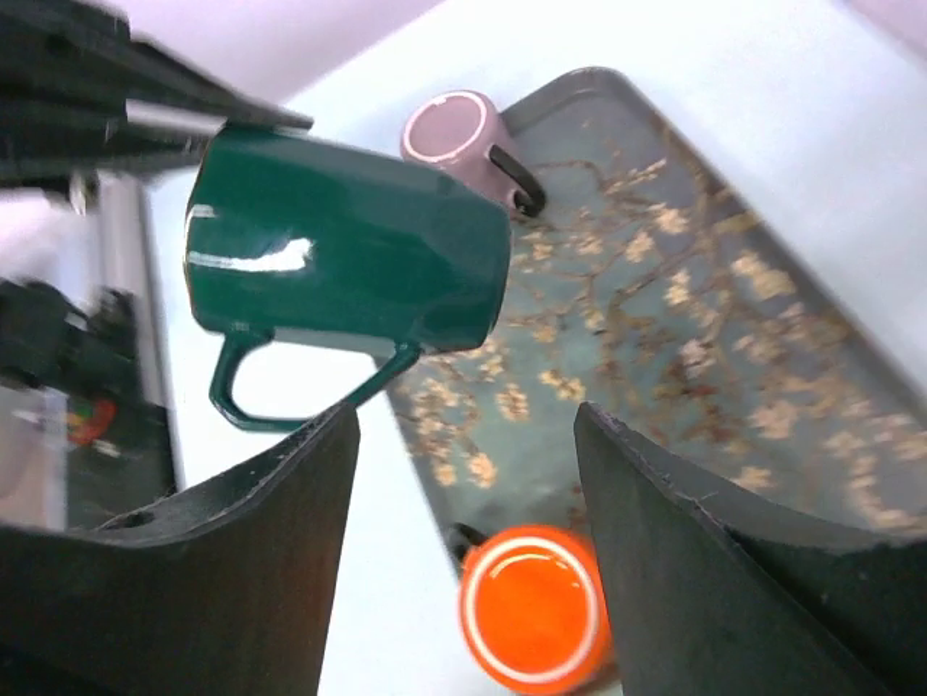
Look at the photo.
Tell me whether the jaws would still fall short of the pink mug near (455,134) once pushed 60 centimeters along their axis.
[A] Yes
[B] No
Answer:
[B] No
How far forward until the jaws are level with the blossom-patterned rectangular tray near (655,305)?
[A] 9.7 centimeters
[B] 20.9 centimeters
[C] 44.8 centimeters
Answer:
[B] 20.9 centimeters
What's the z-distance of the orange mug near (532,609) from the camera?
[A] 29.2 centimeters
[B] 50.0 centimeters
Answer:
[A] 29.2 centimeters
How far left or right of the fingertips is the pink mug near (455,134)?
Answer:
Left by 1.0 centimeters.
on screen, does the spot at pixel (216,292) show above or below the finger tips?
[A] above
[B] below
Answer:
[A] above
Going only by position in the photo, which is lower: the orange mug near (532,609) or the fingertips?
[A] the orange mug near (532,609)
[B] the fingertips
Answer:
[A] the orange mug near (532,609)
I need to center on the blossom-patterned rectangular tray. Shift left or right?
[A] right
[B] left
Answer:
[A] right
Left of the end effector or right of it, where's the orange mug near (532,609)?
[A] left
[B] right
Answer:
[B] right
